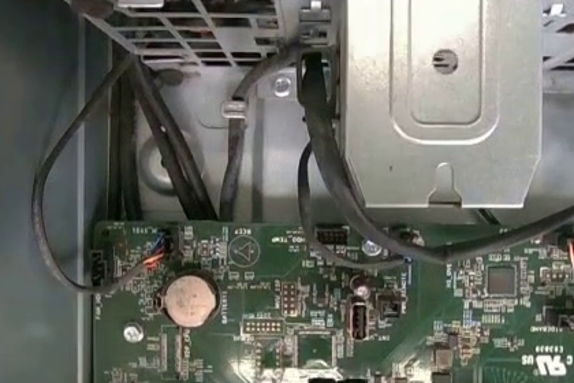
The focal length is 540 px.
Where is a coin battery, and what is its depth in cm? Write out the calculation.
Pixel: (187, 298)
Endpoints: (171, 319), (209, 280)
Apparent size = √((209 - 171)² + (319 - 280)²) = 54 px
True size ≈ 2.1 cm
Distance from the camera = focal length × true size / apparent size = 540 × 2.1 / 54 = 21.0 cm
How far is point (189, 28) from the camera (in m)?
0.167
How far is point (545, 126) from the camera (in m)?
0.228
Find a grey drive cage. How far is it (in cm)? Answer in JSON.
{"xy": [446, 22], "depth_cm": 13.2}
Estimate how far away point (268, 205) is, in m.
0.229
